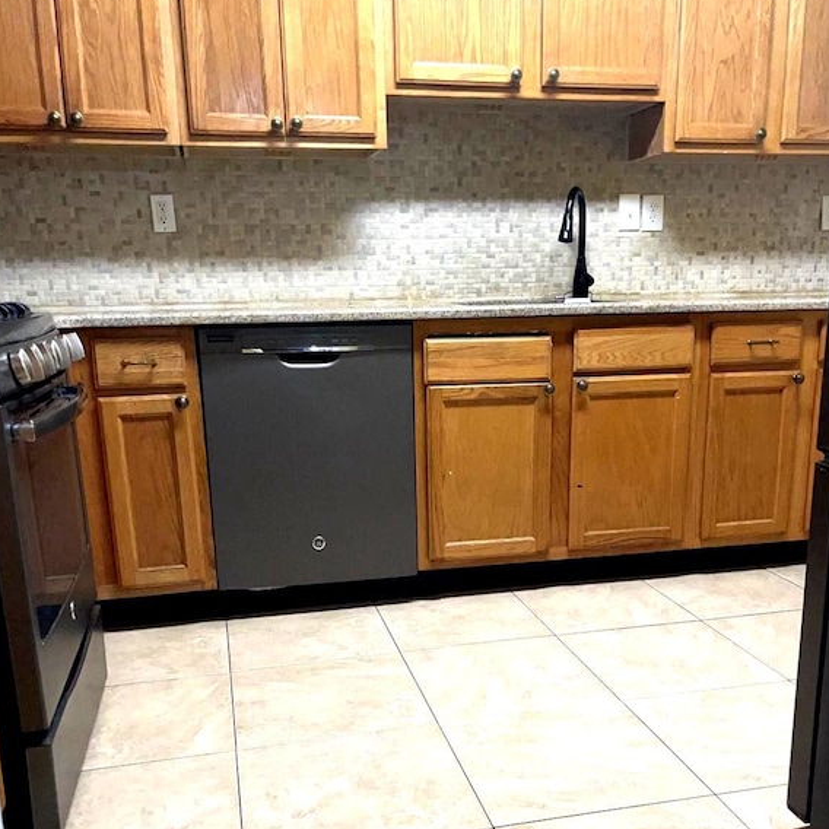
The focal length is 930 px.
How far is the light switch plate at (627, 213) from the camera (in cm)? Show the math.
Endpoints: (629, 194), (629, 232)
Physical span ~ 13.6 cm
Apparent span = 232 - 194 = 38 px
Distance from the camera = focal length * physical span / apparent span = 930 * 13.6 / 38 = 332.8 cm
